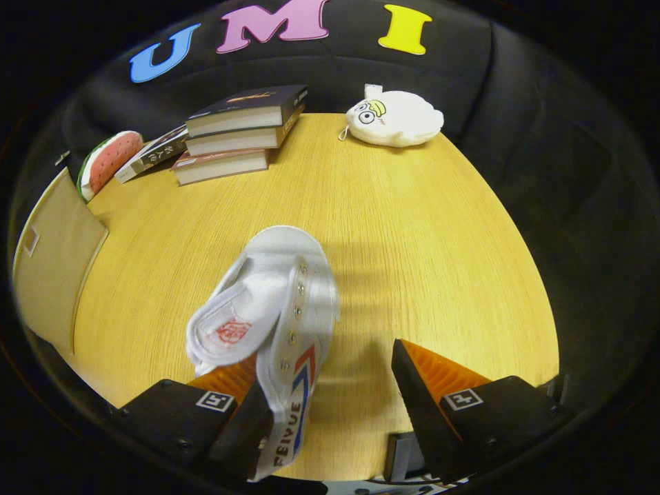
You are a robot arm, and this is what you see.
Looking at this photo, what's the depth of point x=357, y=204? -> 0.279 meters
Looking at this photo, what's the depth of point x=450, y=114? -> 0.608 meters
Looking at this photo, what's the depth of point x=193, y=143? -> 0.275 meters
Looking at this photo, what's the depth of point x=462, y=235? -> 0.246 meters
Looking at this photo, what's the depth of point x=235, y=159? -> 0.306 meters
